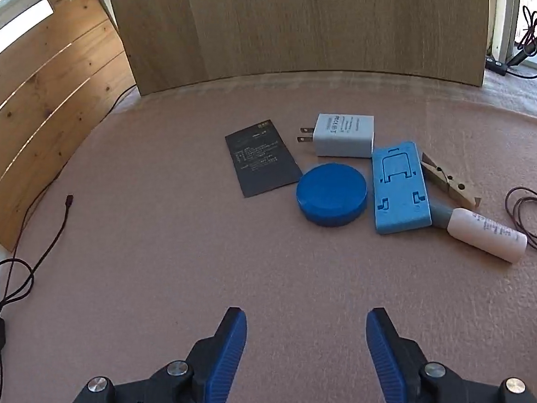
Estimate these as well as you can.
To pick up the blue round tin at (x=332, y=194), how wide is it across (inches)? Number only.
1.9
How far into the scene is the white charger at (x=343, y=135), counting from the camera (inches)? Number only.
8.1
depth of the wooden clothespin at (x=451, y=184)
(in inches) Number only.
7.0
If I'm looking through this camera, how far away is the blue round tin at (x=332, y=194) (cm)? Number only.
19.2
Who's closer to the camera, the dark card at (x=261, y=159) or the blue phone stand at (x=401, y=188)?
blue phone stand
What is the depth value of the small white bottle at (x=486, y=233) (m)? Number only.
0.150
